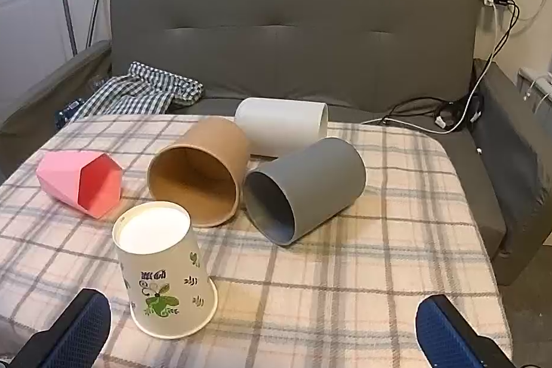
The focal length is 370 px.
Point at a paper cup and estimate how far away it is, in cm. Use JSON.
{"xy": [200, 172], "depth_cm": 40.5}
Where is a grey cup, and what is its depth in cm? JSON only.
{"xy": [306, 186], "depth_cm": 29.8}
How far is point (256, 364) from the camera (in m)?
0.231
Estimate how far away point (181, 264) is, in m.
0.223
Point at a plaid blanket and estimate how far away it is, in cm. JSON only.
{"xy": [310, 334], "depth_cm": 25.0}
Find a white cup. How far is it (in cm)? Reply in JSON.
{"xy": [173, 297], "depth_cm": 23.0}
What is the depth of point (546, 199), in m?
0.524
